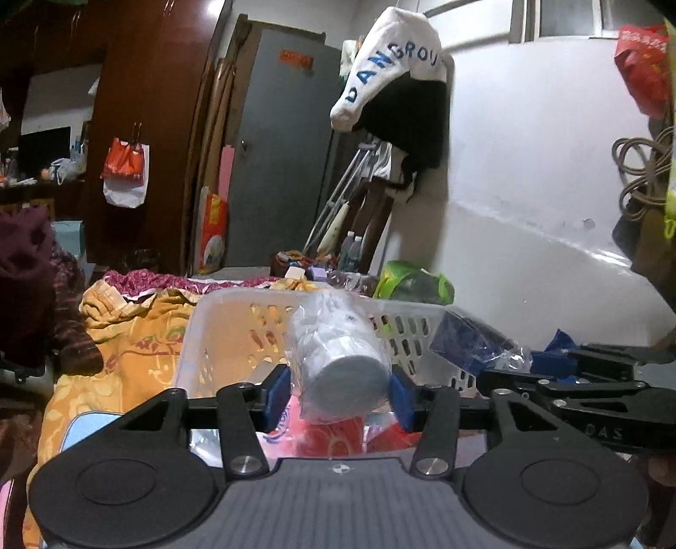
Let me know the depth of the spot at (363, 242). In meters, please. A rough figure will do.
around 1.57m
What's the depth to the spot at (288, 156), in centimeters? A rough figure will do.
around 234cm
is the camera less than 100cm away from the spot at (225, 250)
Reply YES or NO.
NO
